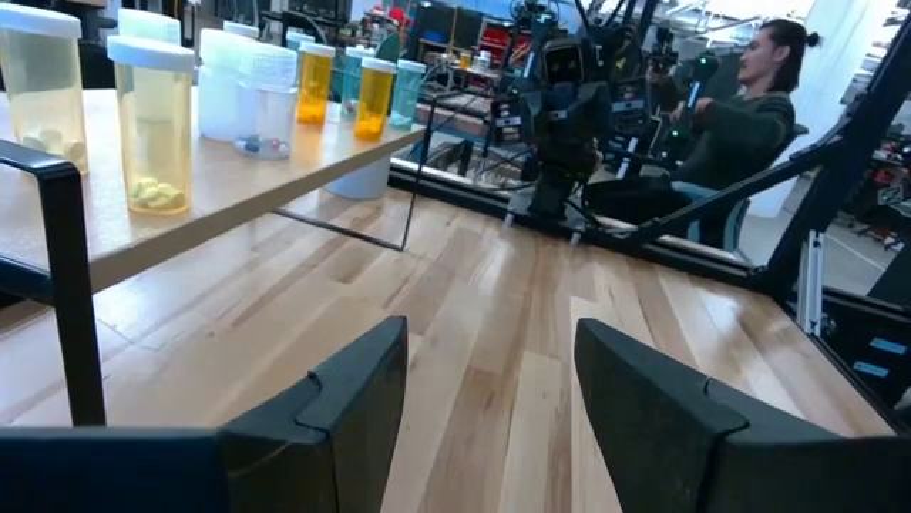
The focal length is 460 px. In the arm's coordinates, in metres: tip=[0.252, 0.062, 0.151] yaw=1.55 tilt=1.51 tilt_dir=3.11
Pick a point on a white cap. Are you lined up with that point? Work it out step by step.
White cap: at (150, 54)
Spot straight below the gripper: below the picture
Offset right in the picture ≈ -0.126 m
Offset up in the picture ≈ 0.076 m
Picture right, in the arm's axes = (cos(yaw), sin(yaw)) = (cos(1.55), sin(1.55)) = (0.021, 1.000)
Picture up, in the arm's axes = (-sin(yaw), cos(yaw)) = (-1.000, 0.021)
Move = offset right * picture right + offset up * picture up = -0.126 * (0.021, 1.000) + 0.076 * (-1.000, 0.021) = (-0.079, -0.124) m
New position = tip + move = (0.252, 0.062) + (-0.079, -0.124) = (0.173, -0.062) m
Distance to move = sqrt((-0.079)^2 + (-0.124)^2) = 0.147 m
Lined up (within 0.02 m)? 0.147 >= 0.02, so no
